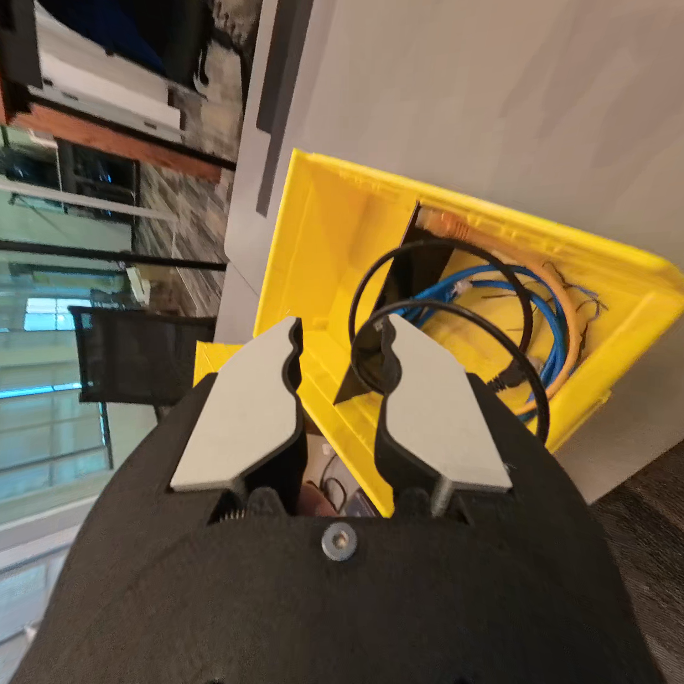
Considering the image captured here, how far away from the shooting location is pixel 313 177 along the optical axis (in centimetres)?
28.9

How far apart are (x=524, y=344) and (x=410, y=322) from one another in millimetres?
96

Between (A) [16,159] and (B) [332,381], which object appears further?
(A) [16,159]

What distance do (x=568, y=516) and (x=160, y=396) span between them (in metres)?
1.399

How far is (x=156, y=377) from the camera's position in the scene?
113.2 centimetres

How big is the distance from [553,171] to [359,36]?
0.298 metres

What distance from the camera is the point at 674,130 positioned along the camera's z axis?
6.49 inches

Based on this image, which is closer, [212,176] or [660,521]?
[660,521]

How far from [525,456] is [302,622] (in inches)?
2.22

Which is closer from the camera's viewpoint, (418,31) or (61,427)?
(418,31)

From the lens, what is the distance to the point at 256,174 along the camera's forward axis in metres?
0.549

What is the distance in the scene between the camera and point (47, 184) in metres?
4.496

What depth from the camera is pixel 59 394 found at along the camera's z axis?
492.9 centimetres

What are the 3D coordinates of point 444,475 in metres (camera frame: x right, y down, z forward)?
(0.022, 0.029, 0.063)

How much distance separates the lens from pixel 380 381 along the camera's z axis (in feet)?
1.013

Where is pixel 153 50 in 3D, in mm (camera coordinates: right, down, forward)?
(-977, -1512, 1488)

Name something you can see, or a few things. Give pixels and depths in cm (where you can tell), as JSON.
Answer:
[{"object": "looped black cord", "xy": [425, 242]}, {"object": "yellow bin", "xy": [325, 229], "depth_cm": 32.9}, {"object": "orange cord", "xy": [571, 332]}]

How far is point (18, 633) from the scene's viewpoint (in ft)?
9.646
